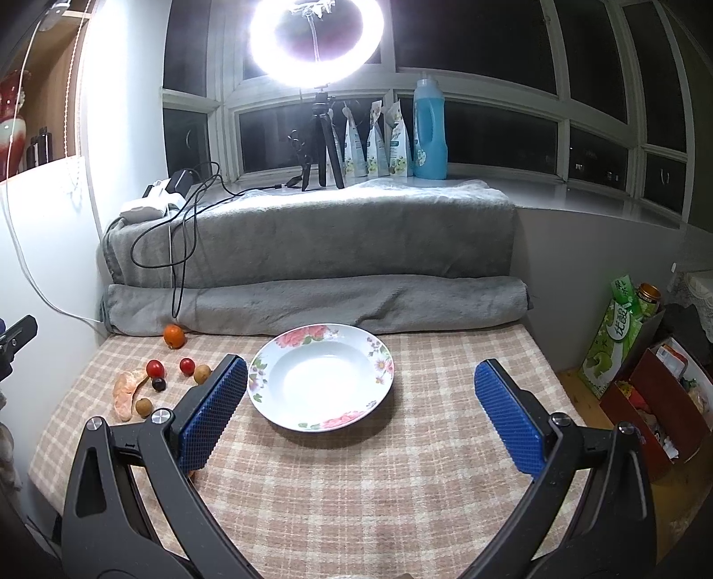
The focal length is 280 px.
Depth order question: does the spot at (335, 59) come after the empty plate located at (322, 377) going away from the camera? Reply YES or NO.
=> YES
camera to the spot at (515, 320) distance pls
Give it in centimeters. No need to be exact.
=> 40 cm
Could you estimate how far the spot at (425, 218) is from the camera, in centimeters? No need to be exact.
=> 39 cm
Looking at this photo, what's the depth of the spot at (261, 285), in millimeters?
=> 428 mm
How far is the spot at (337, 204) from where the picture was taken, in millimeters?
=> 391 mm
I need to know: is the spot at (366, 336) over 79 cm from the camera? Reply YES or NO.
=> NO
